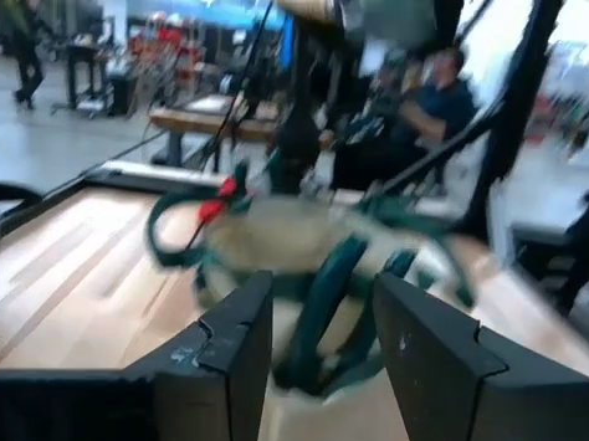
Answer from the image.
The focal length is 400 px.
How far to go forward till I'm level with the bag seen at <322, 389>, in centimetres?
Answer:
8.0
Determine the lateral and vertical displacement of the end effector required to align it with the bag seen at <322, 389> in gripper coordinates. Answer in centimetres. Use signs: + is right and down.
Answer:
(0.9, 10.4)
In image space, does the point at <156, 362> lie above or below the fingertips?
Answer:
below
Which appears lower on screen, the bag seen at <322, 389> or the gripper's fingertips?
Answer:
the bag seen at <322, 389>
